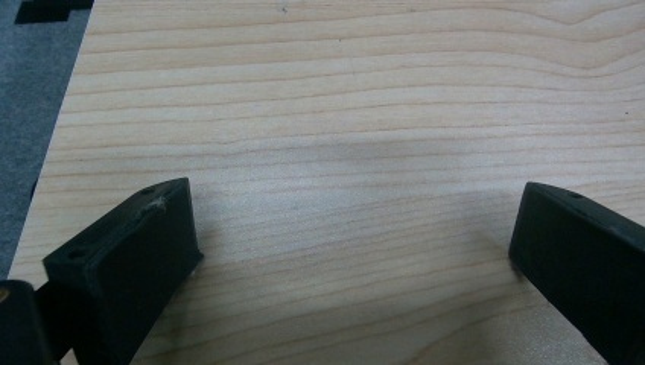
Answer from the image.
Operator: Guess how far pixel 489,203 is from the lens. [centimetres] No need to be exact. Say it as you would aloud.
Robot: ten centimetres
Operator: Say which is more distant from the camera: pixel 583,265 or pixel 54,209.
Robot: pixel 54,209
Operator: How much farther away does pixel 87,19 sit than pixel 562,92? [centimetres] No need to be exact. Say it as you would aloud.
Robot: three centimetres
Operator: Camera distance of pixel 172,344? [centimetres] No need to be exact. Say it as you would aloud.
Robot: nine centimetres
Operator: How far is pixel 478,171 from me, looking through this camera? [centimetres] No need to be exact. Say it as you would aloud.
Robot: eleven centimetres
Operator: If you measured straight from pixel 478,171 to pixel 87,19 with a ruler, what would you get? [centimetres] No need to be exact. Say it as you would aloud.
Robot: eighteen centimetres
